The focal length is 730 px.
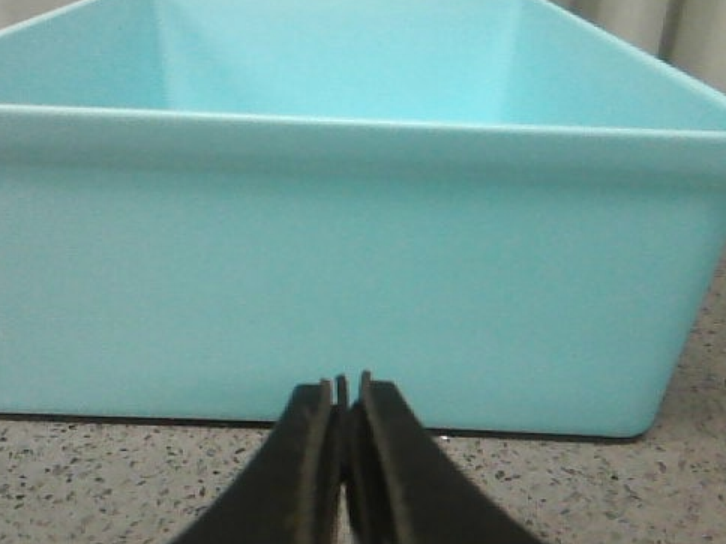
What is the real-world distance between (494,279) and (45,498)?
139mm

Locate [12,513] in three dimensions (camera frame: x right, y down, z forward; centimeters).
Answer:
(-9.5, 6.5, 20.0)

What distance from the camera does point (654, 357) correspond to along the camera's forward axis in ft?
0.719

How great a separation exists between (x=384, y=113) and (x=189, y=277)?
0.317 meters

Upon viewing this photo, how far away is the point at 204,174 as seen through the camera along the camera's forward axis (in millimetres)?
188

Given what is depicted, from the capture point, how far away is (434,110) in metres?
0.494

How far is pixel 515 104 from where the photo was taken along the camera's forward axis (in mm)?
456

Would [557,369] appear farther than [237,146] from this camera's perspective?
Yes

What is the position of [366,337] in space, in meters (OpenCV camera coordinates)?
(0.001, 0.019, 0.215)

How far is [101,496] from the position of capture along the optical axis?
0.206m

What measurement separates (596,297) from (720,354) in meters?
0.113

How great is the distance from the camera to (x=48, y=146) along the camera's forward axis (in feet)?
0.602

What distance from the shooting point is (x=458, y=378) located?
223mm

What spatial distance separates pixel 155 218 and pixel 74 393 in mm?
70

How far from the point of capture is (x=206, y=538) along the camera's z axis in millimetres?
72

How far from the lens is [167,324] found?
0.213 meters

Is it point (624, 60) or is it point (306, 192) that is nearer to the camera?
point (306, 192)

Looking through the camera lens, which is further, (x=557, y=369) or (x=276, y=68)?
(x=276, y=68)

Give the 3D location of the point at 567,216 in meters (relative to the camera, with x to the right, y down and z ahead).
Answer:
(0.053, -0.015, 0.194)

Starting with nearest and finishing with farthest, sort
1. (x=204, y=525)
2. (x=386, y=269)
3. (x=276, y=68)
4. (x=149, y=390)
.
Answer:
(x=204, y=525) → (x=386, y=269) → (x=149, y=390) → (x=276, y=68)

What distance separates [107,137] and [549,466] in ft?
0.521

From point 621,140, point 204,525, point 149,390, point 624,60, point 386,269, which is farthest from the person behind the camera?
point 624,60

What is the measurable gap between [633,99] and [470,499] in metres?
0.232
